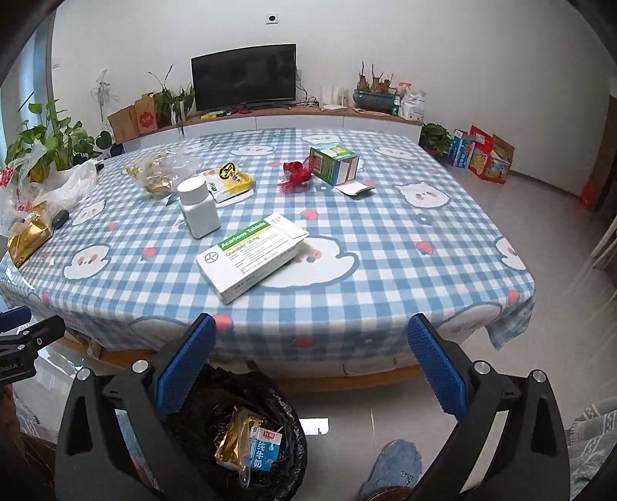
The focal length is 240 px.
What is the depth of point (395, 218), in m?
0.324
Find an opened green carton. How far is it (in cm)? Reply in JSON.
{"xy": [333, 164], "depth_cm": 36.1}
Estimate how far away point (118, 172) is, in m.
0.474
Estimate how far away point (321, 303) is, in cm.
22.1
